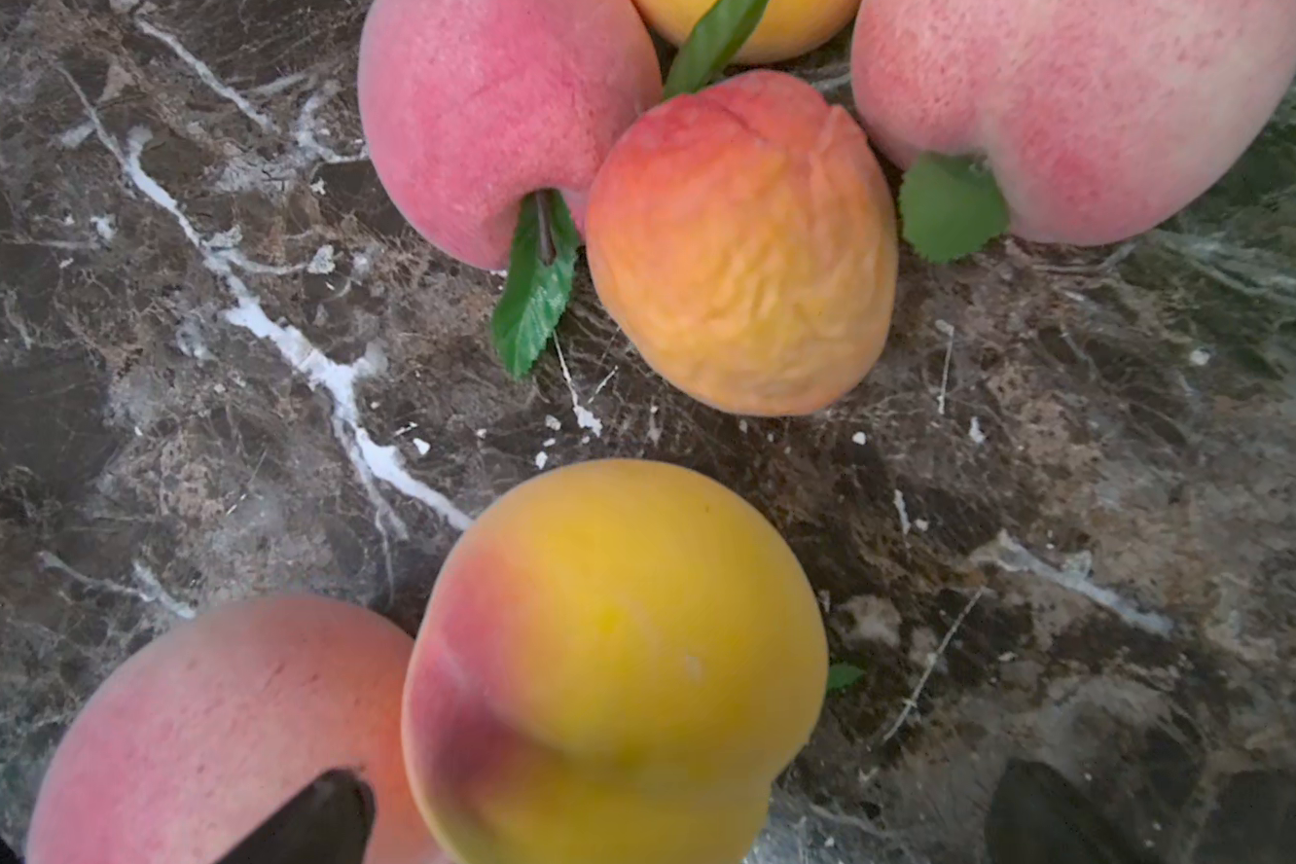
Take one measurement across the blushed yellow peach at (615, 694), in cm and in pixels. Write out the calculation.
True span ≈ 6.9 cm
Edges: (432, 598), (775, 779)
Apparent span = sqrt((775 - 432)^2 + (779 - 598)^2) = 388 px
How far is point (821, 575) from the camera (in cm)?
17.2
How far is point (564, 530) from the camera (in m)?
0.111
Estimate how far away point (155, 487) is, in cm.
21.2
